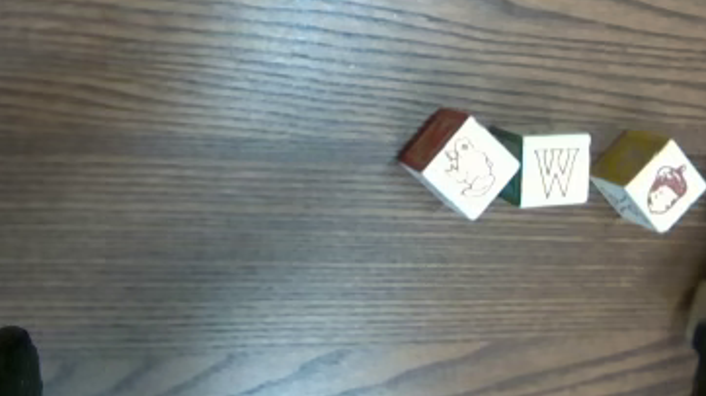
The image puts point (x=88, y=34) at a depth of 229 mm.
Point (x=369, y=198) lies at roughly 269 mm from the camera.
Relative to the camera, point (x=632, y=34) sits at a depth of 281 mm.
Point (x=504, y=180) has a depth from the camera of 248 mm.
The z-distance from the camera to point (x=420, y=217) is 276 mm.
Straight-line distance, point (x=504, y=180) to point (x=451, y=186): 22 mm.
